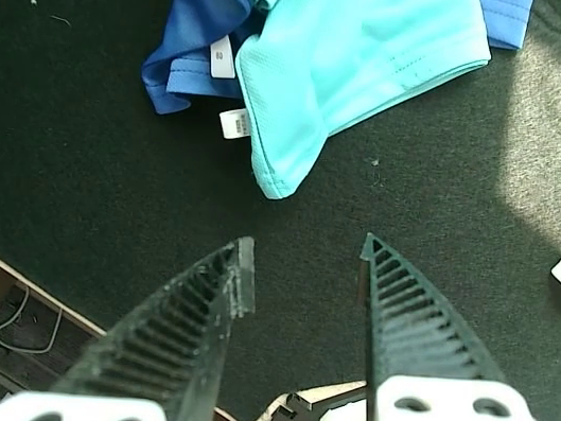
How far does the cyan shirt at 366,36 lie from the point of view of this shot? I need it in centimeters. 21.8 cm
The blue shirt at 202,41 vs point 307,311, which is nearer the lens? The blue shirt at 202,41
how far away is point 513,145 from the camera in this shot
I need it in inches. 9.7 in
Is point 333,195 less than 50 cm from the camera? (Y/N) Y
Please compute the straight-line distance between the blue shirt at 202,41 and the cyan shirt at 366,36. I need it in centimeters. 7.5 cm
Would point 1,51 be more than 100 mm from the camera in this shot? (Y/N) Y
